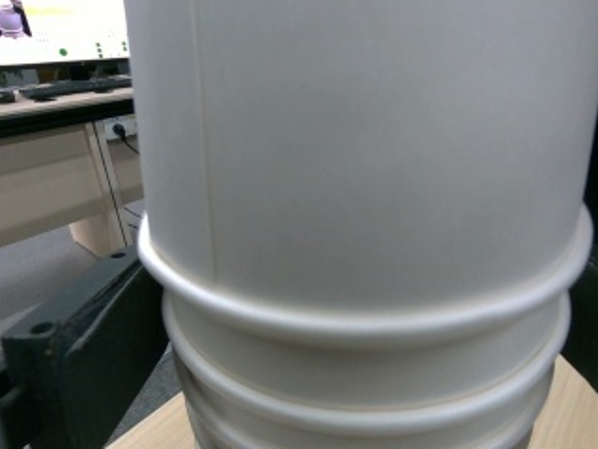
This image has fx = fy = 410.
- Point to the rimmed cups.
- (367, 188)
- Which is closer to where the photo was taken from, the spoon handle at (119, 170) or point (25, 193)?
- No spoon handle in view, so I can't say.
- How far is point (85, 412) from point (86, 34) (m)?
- 2.00 m
